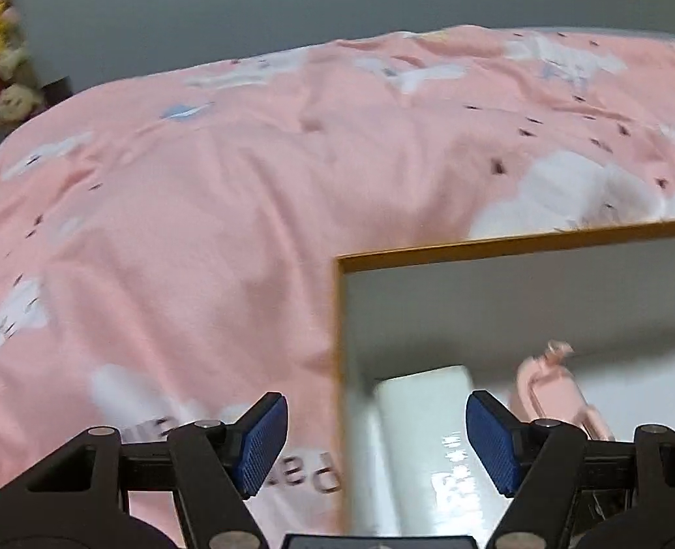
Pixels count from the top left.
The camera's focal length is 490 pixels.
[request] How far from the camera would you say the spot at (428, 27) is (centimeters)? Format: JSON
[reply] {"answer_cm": 173.1}
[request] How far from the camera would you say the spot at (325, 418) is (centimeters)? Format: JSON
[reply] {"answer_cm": 29.2}
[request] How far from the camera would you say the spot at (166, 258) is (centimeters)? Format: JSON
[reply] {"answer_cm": 31.4}
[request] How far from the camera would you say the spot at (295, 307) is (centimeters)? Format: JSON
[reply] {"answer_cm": 32.4}
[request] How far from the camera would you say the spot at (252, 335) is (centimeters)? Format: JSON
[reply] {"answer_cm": 29.7}
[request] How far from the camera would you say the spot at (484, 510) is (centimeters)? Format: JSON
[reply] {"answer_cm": 22.5}
